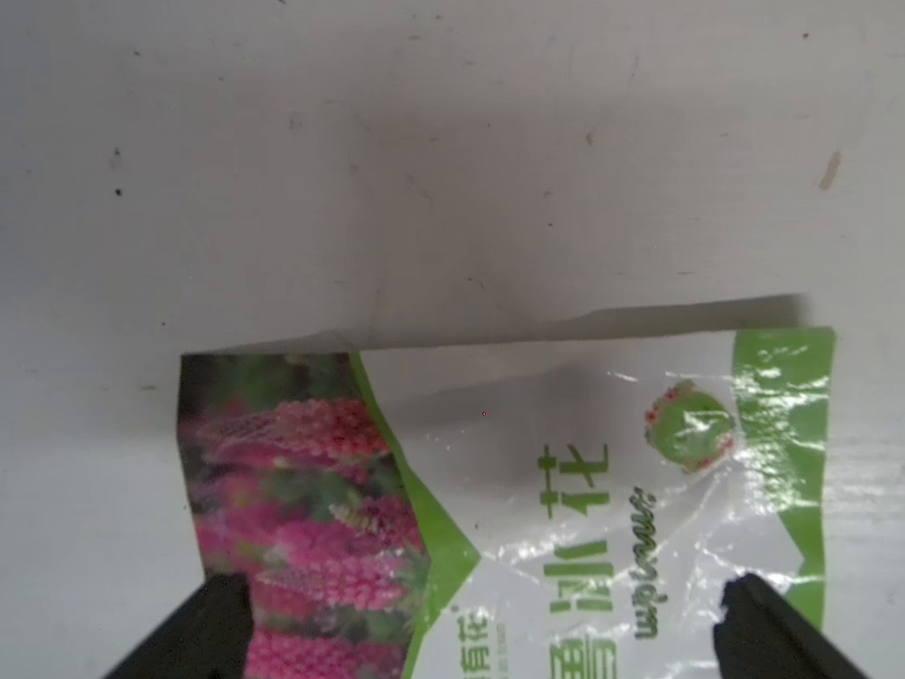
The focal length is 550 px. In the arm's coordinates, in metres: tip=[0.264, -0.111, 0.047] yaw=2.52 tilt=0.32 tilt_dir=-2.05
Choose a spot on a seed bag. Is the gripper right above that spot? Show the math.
Seed bag: at (490, 518)
Where the gripper would land: (491, 488)
Offset right in the image ≈ -0.001 m
Offset up in the image ≈ -0.008 m
Image right, in the arm's axes = (cos(yaw), sin(yaw)) = (cos(2.52), sin(2.52)) = (-0.813, 0.582)
Image up, in the arm's axes = (-sin(yaw), cos(yaw)) = (-0.582, -0.813)
Move = offset right · image right + offset up · image up = -0.001 · (-0.813, 0.582) + (-0.008) · (-0.582, -0.813) = (0.005, 0.006) m
Goal = tip + move = (0.264, -0.111) + (0.005, 0.006) = (0.269, -0.105) m
Length of the move = √(0.005² + 0.006²) = 0.008 m
Lined up (within 0.02 m)? 0.008 < 0.02, so yes
